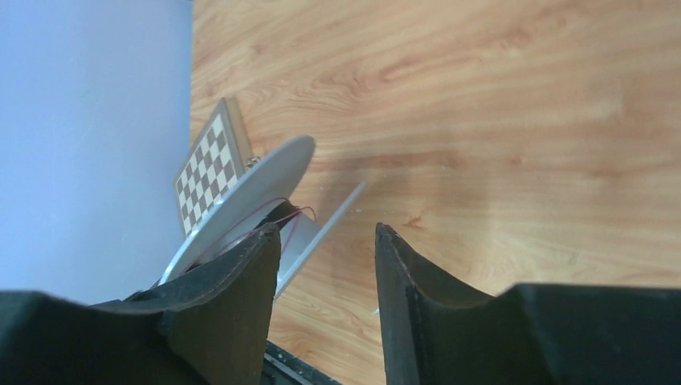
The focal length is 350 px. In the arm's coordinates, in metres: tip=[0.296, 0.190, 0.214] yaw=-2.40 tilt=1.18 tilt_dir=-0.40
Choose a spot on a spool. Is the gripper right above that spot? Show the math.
Spool: pixel (268, 182)
Where the gripper would land: (498, 231)
Offset right in the image ≈ -0.113 m
Offset up in the image ≈ 0.038 m
Image right, in the arm's axes = (cos(yaw), sin(yaw)) = (cos(-2.40), sin(-2.40)) = (-0.737, -0.675)
Image up, in the arm's axes = (-sin(yaw), cos(yaw)) = (0.675, -0.737)
Move = offset right · image right + offset up · image up = -0.113 · (-0.737, -0.675) + 0.038 · (0.675, -0.737) = (0.109, 0.048) m
Target = tip + move = (0.296, 0.190) + (0.109, 0.048) = (0.405, 0.238) m
Length of the move = √(0.109² + 0.048²) = 0.119 m
Lined up (within 0.02 m)? 0.119 ≥ 0.02, so no
